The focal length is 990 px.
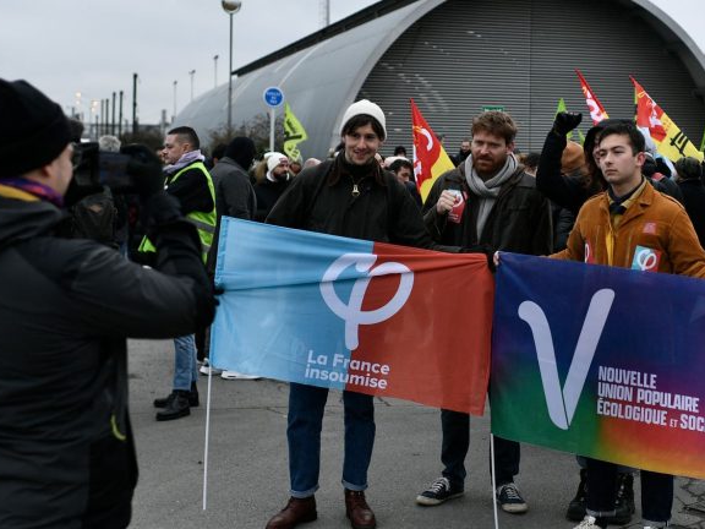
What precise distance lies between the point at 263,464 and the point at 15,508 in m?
3.99

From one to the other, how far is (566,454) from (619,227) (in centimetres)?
247

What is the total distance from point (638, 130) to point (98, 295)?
304cm

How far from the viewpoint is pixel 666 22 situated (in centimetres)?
3557

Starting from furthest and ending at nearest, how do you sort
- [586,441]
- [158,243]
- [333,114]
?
[333,114]
[586,441]
[158,243]

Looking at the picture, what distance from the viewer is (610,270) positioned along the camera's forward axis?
455 centimetres

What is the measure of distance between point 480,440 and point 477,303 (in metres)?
2.35

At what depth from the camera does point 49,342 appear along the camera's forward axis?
239 cm

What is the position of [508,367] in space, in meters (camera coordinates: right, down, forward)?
(0.78, 0.52, 4.91)

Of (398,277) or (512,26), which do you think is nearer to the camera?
(398,277)

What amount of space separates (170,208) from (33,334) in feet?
1.67

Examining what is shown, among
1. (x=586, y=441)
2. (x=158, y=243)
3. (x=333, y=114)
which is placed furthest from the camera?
(x=333, y=114)

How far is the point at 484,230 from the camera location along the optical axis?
17.6 feet

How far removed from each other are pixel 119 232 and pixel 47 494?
21.1 ft

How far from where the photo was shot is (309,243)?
511 centimetres

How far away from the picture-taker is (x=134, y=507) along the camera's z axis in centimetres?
547

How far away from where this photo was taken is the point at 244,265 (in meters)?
5.19

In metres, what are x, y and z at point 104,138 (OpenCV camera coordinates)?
(-2.46, -1.25, 9.82)

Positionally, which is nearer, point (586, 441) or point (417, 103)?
point (586, 441)

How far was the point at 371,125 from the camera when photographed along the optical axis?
17.0ft

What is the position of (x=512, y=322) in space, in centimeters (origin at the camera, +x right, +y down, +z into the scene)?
(79, 29, 489)

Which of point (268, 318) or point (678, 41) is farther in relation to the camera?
point (678, 41)

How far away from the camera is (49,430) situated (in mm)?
2435
